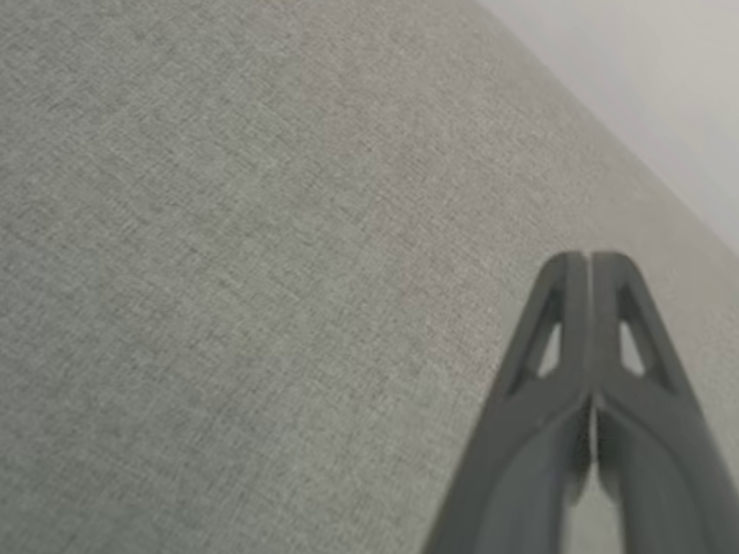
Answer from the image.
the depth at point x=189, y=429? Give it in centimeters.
21.1 centimeters
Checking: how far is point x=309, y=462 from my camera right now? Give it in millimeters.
221 millimeters
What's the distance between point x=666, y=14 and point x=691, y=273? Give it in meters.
0.294 meters
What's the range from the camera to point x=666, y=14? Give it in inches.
23.0 inches
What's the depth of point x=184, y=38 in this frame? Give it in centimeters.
27.1 centimeters
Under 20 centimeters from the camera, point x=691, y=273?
Nope
